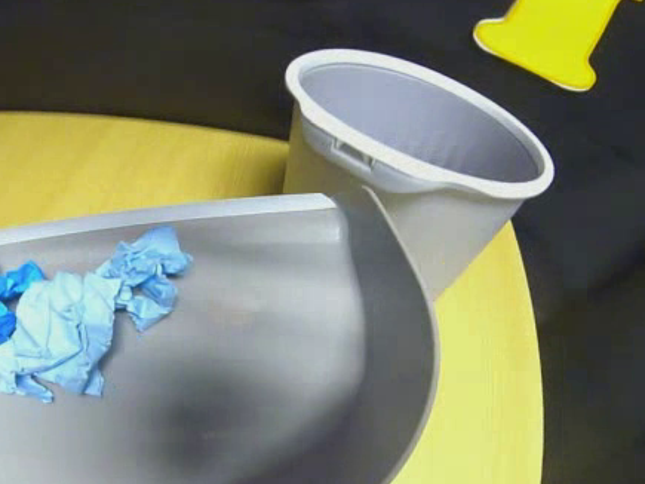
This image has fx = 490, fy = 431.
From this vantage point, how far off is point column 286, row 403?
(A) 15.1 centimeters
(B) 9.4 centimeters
A
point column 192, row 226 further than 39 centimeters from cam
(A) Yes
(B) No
B
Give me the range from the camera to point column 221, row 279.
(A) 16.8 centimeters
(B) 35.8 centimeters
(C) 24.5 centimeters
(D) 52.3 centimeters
A
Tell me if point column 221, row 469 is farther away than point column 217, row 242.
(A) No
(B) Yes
A
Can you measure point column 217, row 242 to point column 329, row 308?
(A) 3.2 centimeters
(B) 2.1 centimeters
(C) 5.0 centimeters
C
